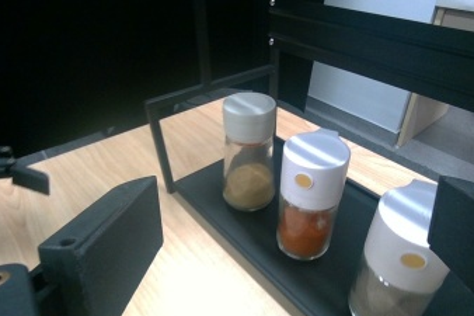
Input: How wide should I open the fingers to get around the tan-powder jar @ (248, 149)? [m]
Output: ~0.058 m
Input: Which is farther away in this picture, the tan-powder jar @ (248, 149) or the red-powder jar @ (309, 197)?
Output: the tan-powder jar
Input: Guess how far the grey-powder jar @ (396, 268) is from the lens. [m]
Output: ~0.214 m
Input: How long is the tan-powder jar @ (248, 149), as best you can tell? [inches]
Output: ~5.7 in
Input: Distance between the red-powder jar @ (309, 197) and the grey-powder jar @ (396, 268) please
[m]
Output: ~0.094 m
